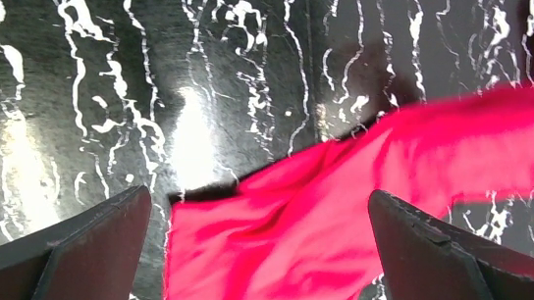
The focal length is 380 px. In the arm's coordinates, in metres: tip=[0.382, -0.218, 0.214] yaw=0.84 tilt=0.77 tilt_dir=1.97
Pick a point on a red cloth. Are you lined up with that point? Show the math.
Red cloth: at (273, 261)
Going straight down, the gripper lands at: (172, 128)
Gap right in the picture ~ 0.082 m
Gap up in the picture ~ -0.123 m
Picture right, in the arm's axes = (cos(yaw), sin(yaw)) = (cos(0.84), sin(0.84)) = (0.667, 0.745)
Picture up, in the arm's axes = (-sin(yaw), cos(yaw)) = (-0.745, 0.667)
Move = gap right * picture right + gap up * picture up = 0.082 * (0.667, 0.745) + (-0.123) * (-0.745, 0.667) = (0.146, -0.021) m
Target = tip + move = (0.382, -0.218) + (0.146, -0.021) = (0.528, -0.239) m
Distance to move = sqrt(0.146**2 + (-0.021)**2) = 0.148 m
Lined up (within 0.02 m)? 0.148 >= 0.02, so no
